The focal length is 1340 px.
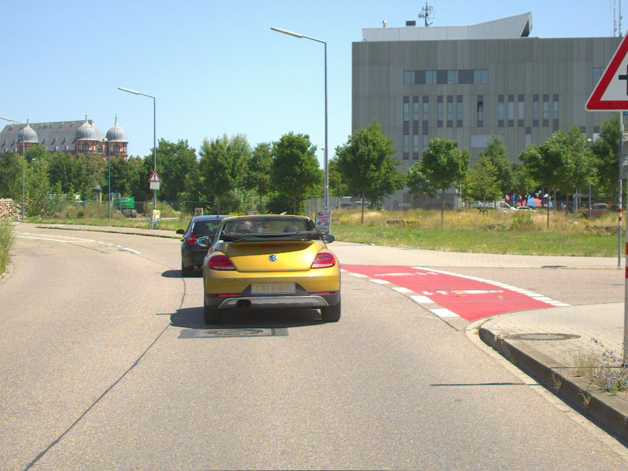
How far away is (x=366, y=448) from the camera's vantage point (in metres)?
8.42

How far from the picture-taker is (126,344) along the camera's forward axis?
14.9m

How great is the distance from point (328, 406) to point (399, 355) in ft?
11.1

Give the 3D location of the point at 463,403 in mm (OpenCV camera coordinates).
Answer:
(1144, 1277, 10309)

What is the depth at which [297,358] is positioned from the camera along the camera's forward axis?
43.6ft

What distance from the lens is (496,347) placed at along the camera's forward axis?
14102 millimetres

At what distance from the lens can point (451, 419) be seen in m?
9.44

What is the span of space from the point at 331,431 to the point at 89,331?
26.5 feet

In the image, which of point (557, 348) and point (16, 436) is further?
point (557, 348)

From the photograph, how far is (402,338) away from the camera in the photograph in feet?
49.7

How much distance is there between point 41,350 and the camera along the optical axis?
14.4 metres

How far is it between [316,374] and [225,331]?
4732 mm

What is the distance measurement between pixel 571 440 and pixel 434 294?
538 inches

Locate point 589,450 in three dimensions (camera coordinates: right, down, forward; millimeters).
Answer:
(1731, 1339, 8471)

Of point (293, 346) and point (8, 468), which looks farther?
point (293, 346)

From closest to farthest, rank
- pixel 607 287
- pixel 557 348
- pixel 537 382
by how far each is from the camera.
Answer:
1. pixel 537 382
2. pixel 557 348
3. pixel 607 287

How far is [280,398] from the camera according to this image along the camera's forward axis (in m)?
10.6

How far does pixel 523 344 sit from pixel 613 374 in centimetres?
306

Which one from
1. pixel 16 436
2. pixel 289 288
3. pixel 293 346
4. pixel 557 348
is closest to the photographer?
pixel 16 436

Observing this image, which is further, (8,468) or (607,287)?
(607,287)

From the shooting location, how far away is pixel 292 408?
10.0 m

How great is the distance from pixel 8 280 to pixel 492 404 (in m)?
20.4

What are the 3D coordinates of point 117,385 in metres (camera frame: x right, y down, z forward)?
(-1.66, 1.26, 11.36)
